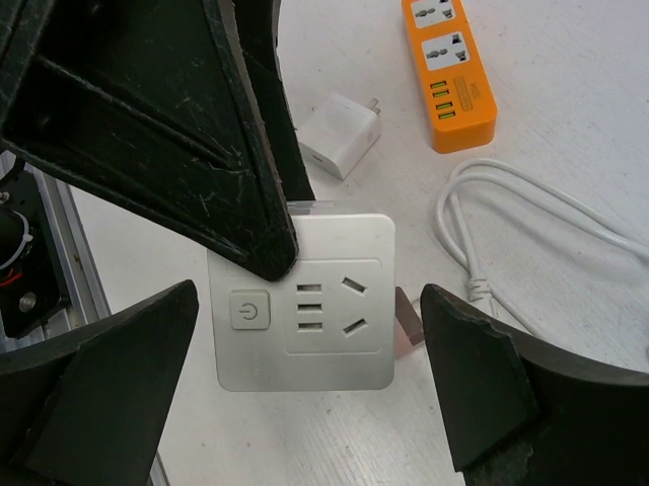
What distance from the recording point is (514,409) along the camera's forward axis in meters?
0.078

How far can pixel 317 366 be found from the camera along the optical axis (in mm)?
129

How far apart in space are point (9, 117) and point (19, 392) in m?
0.064

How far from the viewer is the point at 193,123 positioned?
10.4 centimetres

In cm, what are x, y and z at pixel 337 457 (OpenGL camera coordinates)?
(0.9, -14.4, -27.4)

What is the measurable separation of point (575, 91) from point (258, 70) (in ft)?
0.925

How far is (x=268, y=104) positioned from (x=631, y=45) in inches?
12.88

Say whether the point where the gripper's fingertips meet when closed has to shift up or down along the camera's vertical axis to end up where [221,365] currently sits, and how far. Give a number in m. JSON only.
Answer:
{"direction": "down", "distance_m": 0.021}

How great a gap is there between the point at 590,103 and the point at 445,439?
0.279m

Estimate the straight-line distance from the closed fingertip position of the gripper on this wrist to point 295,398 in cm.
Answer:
17.5

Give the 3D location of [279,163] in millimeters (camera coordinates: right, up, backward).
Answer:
(-20, 37, -174)

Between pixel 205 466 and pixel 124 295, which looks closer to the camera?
pixel 205 466

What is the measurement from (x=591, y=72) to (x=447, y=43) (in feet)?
0.387

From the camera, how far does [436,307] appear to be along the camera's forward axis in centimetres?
13.2

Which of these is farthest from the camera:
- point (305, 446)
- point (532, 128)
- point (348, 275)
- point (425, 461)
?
point (532, 128)

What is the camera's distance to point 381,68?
38.0 cm

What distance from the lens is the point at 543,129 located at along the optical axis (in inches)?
12.37

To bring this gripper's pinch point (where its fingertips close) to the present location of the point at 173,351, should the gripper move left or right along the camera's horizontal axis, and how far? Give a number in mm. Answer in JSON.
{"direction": "left", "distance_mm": 43}

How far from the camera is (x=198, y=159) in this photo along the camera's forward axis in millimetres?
107

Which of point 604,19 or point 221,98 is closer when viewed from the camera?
point 221,98

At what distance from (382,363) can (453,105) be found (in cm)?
24.7

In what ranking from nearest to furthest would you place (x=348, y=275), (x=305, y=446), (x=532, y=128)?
(x=348, y=275), (x=305, y=446), (x=532, y=128)

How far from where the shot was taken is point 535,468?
73 mm

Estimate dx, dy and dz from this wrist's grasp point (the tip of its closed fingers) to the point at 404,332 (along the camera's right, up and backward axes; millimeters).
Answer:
(59, -39, -115)

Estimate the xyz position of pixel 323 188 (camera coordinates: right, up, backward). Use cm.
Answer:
(-0.1, 5.3, -35.1)

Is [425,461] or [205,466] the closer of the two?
[425,461]

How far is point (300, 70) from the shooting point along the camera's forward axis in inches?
16.04
